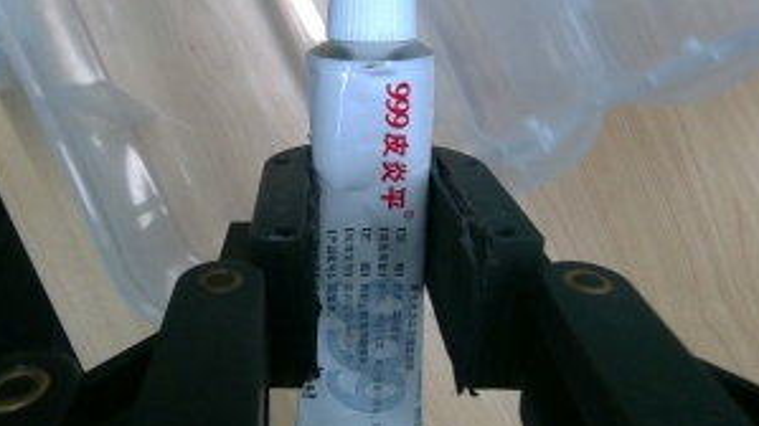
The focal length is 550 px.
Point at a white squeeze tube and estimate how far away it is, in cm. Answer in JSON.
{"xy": [371, 64], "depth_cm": 9.0}
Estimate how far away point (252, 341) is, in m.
0.06
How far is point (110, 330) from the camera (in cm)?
28.1
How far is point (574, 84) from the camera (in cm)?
30.6
